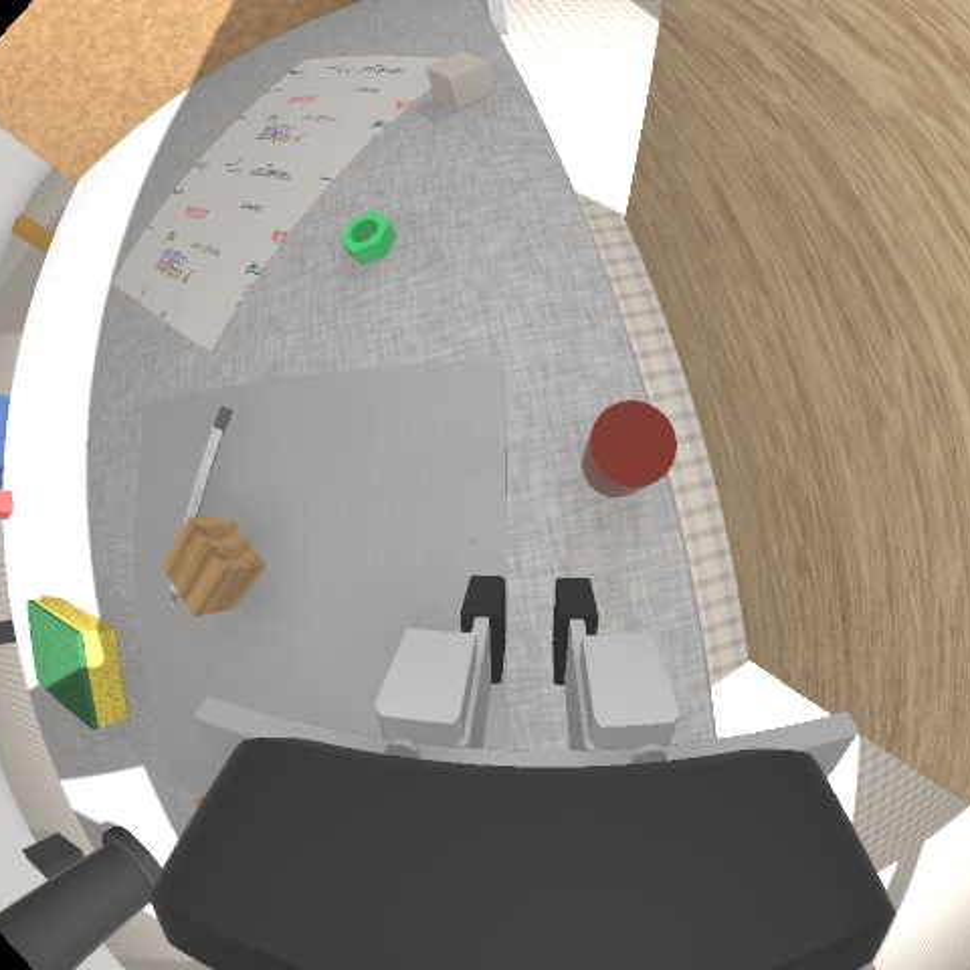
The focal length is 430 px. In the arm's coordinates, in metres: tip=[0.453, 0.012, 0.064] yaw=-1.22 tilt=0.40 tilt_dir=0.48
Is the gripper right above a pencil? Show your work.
Pencil: at (205, 473)
Where the gripper would land: (540, 579)
Error right in the image ≈ -0.184 m
Error up in the image ≈ 0.044 m
Image right, in the arm's axes = (cos(yaw), sin(yaw)) = (cos(-1.22), sin(-1.22)) = (0.344, -0.939)
Image up, in the arm's axes = (-sin(yaw), cos(yaw)) = (0.939, 0.344)
Move = error right × image right + error up × image up = -0.184 × (0.344, -0.939) + 0.044 × (0.939, 0.344) = (-0.022, 0.188) m
Goal = tip + move = (0.453, 0.012) + (-0.022, 0.188) = (0.431, 0.200) m
Length of the move = √((-0.022)² + 0.188²) = 0.189 m
Lined up (within 0.02 m)? 0.189 ≥ 0.02, so no
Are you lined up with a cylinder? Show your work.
Cylinder: at (629, 449)
Where the gripper would land: (540, 579)
Error right in the image ≈ 0.030 m
Error up in the image ≈ 0.048 m
Image right, in the arm's axes = (cos(yaw), sin(yaw)) = (cos(-1.22), sin(-1.22)) = (0.344, -0.939)
Image up, in the arm's axes = (-sin(yaw), cos(yaw)) = (0.939, 0.344)
Move = error right × image right + error up × image up = 0.030 × (0.344, -0.939) + 0.048 × (0.939, 0.344) = (0.055, -0.012) m
Goal = tip + move = (0.453, 0.012) + (0.055, -0.012) = (0.508, 0.000) m
Length of the move = √(0.055² + (-0.012)²) = 0.056 m
Lined up (within 0.02 m)? 0.056 ≥ 0.02, so no
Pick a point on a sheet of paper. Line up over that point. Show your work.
Sheet of paper: at (261, 186)
Where the gripper would land: (540, 579)
Error right in the image ≈ -0.206 m
Error up in the image ≈ 0.257 m
Image right, in the arm's axes = (cos(yaw), sin(yaw)) = (cos(-1.22), sin(-1.22)) = (0.344, -0.939)
Image up, in the arm's axes = (-sin(yaw), cos(yaw)) = (0.939, 0.344)
Move = error right × image right + error up × image up = -0.206 × (0.344, -0.939) + 0.257 × (0.939, 0.344) = (0.170, 0.282) m
Goal = tip + move = (0.453, 0.012) + (0.170, 0.282) = (0.623, 0.294) m
Length of the move = √(0.170² + 0.282²) = 0.329 m
Lined up to begin with (within 0.02 m)? 0.329 ≥ 0.02, so no
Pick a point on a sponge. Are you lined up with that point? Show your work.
Sponge: at (85, 655)
Where the gripper would land: (540, 579)
Error right in the image ≈ -0.297 m
Error up in the image ≈ -0.081 m
Image right, in the arm's axes = (cos(yaw), sin(yaw)) = (cos(-1.22), sin(-1.22)) = (0.344, -0.939)
Image up, in the arm's axes = (-sin(yaw), cos(yaw)) = (0.939, 0.344)
Move = error right × image right + error up × image up = -0.297 × (0.344, -0.939) + (-0.081) × (0.939, 0.344) = (-0.178, 0.251) m
Goal = tip + move = (0.453, 0.012) + (-0.178, 0.251) = (0.275, 0.263) m
Length of the move = √((-0.178)² + 0.251²) = 0.308 m
Lined up (within 0.02 m)? 0.308 ≥ 0.02, so no
